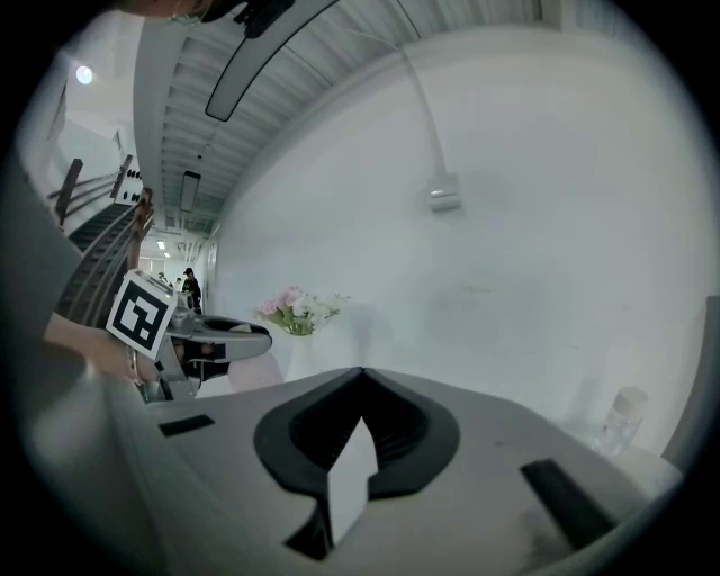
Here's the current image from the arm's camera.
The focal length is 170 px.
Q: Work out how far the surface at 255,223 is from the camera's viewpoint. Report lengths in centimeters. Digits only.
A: 118.2
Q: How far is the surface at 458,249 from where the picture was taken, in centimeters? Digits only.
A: 40.9
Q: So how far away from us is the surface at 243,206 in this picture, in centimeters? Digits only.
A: 146.6
